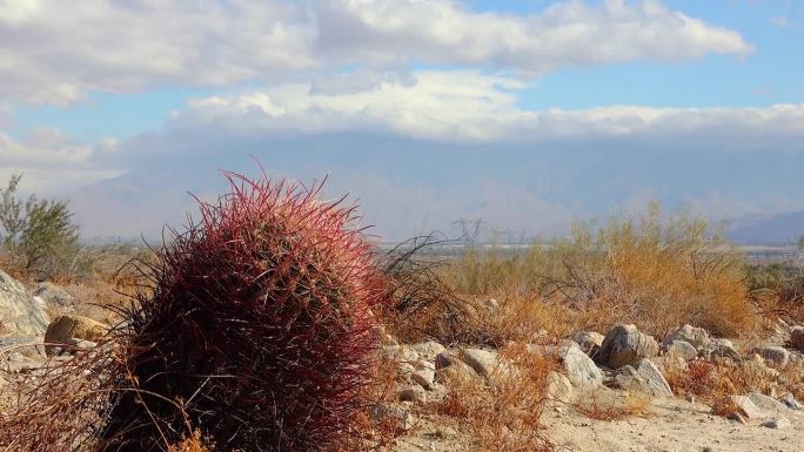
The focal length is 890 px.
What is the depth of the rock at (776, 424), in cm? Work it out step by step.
Edge pixels: (761, 424), (790, 423)
True size ≈ 30.9 cm
Apparent size = √((790 - 761)² + (424 - 423)²) = 29 px
Depth = focal length × true size / apparent size = 890 × 30.9 / 29 = 948.3 cm
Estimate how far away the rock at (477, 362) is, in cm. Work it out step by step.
Edge pixels: (461, 352), (497, 366)
True size ≈ 38.7 cm
Apparent size = √((497 - 461)² + (366 - 352)²) = 39 px
Depth = focal length × true size / apparent size = 890 × 38.7 / 39 = 883.2 cm
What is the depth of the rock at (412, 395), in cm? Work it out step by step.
Edge pixels: (398, 393), (426, 397)
True size ≈ 26.3 cm
Apparent size = √((426 - 398)² + (397 - 393)²) = 28 px
Depth = focal length × true size / apparent size = 890 × 26.3 / 28 = 836.0 cm
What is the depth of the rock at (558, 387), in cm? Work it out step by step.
Edge pixels: (559, 372), (559, 402)
True size ≈ 30.8 cm
Apparent size = 402 - 372 = 30 px
Depth = focal length × true size / apparent size = 890 × 30.8 / 30 = 913.7 cm
